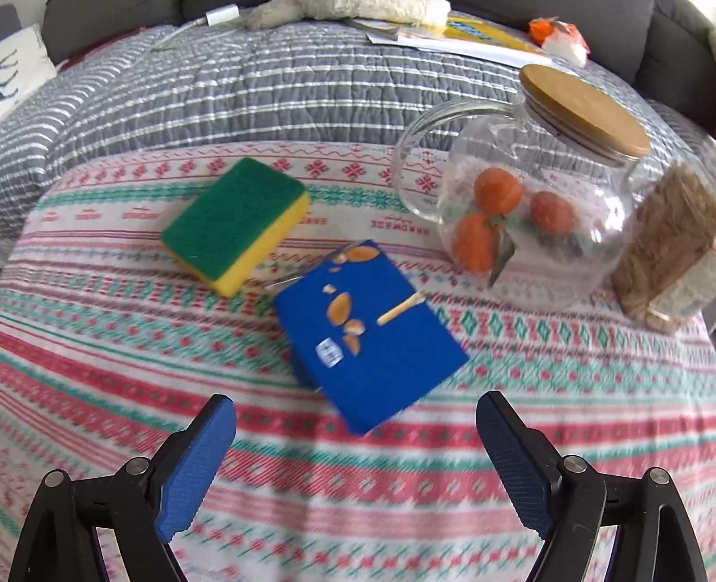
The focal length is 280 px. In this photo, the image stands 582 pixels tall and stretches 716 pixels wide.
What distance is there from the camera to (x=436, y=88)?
227 millimetres

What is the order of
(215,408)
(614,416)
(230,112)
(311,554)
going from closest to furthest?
(215,408), (311,554), (614,416), (230,112)

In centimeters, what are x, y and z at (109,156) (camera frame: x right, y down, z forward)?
(-26.9, -15.5, 24.1)

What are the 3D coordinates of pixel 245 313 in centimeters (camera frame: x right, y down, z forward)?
(-6.5, 0.8, 17.8)

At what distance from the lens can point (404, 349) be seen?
15.2cm

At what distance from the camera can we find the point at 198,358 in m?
0.163

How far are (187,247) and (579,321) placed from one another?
0.257 m

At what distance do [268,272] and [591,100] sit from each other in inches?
8.24

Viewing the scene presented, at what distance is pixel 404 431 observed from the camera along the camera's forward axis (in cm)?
14.9

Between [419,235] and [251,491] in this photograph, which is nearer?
[251,491]

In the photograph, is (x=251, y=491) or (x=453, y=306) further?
(x=453, y=306)

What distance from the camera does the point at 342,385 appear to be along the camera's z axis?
14.3 centimetres

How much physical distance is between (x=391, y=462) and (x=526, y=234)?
13.7cm

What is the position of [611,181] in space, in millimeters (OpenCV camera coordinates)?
(127, -59, 114)

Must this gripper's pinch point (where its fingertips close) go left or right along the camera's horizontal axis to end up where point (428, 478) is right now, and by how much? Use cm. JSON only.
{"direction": "right", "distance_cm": 3.4}

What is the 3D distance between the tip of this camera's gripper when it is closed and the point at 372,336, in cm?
3.2

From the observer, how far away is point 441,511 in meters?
0.129

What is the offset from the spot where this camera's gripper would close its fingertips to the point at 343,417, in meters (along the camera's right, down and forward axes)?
(-0.008, 0.016, 0.007)

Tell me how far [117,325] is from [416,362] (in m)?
0.191

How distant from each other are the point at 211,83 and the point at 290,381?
0.282m

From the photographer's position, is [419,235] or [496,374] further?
[419,235]

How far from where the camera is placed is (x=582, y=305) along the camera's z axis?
18.6 cm

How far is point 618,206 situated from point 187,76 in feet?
1.247

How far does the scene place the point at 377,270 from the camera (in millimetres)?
172

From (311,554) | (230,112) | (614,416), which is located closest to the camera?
(311,554)

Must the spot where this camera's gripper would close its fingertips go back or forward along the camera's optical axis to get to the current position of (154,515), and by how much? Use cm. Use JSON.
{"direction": "back", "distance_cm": 8.1}

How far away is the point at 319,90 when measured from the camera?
23.2 centimetres
